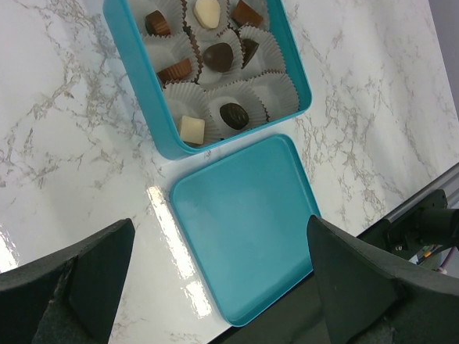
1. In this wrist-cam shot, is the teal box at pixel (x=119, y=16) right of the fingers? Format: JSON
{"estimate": false}
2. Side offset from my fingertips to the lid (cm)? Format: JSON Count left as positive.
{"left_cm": -2.9}
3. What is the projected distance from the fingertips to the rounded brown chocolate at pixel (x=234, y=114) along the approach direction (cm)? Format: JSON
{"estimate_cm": 21.4}
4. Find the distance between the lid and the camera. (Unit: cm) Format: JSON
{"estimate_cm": 37.6}
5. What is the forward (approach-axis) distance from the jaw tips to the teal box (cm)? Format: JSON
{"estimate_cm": 21.6}
